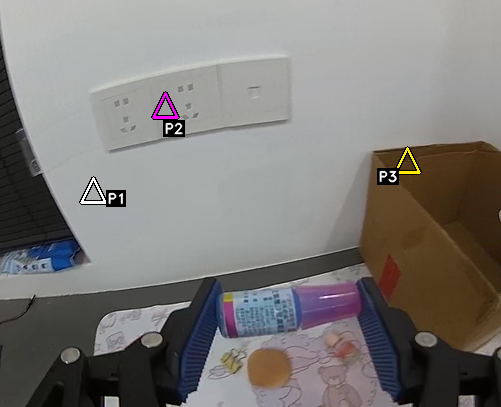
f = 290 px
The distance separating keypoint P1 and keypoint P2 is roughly 17 centimeters.
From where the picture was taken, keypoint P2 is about 34 centimeters away.
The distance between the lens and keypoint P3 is 43 centimeters.
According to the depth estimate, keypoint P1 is 39 centimeters from the camera.
